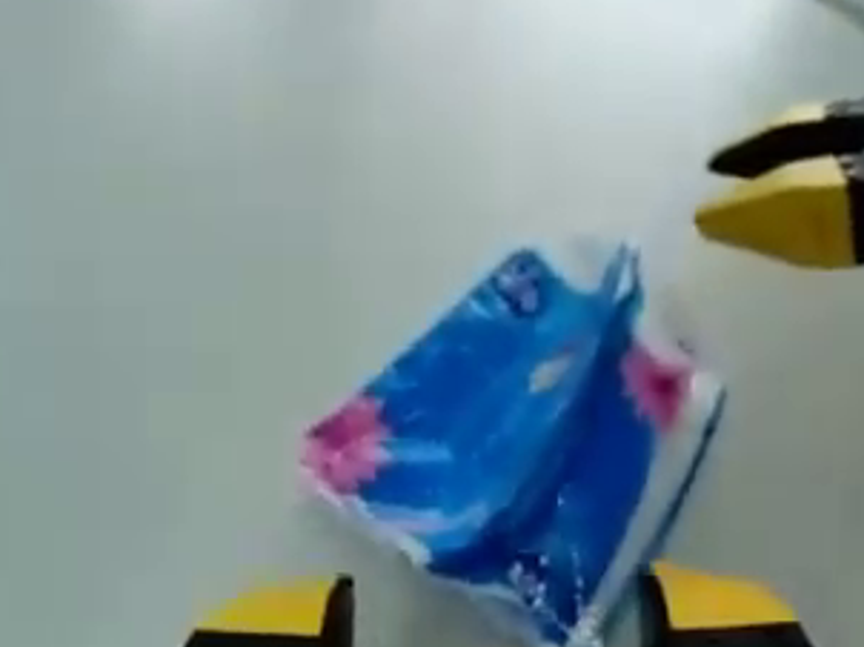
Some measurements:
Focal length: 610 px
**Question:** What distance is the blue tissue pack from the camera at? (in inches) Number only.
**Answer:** 7.1

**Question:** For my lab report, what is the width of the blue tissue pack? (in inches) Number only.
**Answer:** 4.4

